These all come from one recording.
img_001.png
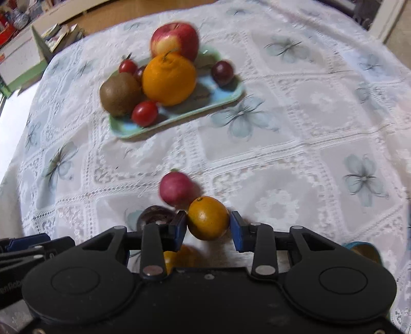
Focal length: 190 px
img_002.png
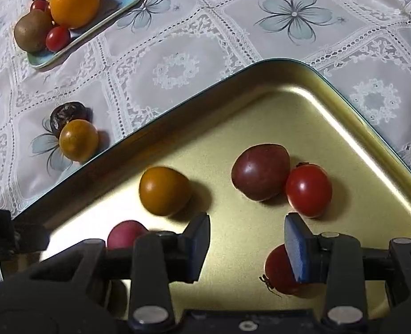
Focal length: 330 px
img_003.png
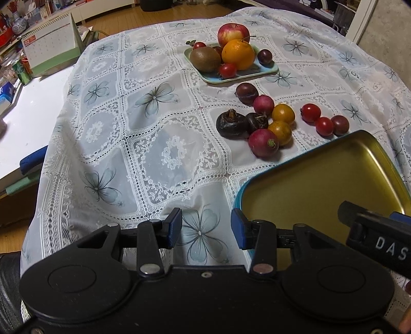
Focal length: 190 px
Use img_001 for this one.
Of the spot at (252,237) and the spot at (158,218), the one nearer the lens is the spot at (252,237).
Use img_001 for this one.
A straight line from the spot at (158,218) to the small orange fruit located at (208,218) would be 2.4 inches long.
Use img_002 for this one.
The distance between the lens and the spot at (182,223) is 9.8 inches.
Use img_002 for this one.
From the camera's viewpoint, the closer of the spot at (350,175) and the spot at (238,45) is the spot at (350,175).
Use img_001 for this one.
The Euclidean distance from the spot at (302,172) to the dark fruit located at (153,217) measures 6.3 inches.
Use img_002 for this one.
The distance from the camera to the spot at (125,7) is 14.8 inches.
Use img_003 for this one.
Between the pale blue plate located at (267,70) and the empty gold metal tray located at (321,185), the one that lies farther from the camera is the pale blue plate.
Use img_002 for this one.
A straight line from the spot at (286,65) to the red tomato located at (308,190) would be 4.2 inches long.
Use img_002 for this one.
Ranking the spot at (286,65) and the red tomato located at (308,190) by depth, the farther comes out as the spot at (286,65).
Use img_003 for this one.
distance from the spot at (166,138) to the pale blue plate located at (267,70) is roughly 11.1 inches
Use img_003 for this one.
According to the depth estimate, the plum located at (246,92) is 11.9 inches from the camera.
